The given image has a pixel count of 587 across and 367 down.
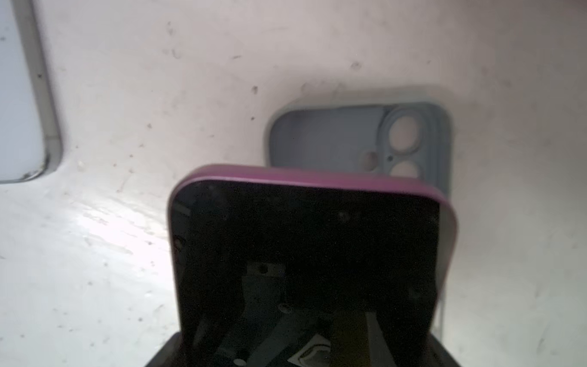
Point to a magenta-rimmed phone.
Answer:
(305, 265)

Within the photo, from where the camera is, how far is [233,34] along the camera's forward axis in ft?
0.357

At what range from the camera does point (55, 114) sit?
0.110 metres

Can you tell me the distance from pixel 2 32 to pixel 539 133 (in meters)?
0.209

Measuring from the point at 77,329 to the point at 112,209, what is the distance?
0.175 ft

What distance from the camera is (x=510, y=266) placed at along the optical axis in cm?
14.0

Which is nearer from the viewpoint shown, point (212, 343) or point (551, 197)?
point (212, 343)

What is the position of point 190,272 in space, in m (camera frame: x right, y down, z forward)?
(-0.025, 0.020, 0.072)

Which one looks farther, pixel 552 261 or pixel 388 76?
pixel 552 261

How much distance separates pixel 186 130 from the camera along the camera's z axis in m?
0.115

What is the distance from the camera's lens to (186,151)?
0.383 ft

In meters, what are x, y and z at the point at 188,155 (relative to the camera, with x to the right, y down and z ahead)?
(-0.042, -0.011, 0.117)

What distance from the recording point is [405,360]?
0.252 feet

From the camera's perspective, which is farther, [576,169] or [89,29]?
[576,169]

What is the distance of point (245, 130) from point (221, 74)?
0.022m

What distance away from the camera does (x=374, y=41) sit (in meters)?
0.113

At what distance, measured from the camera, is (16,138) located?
0.342ft

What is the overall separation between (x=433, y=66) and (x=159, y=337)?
0.528ft

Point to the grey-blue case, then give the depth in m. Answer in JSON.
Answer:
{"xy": [336, 135], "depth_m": 0.120}
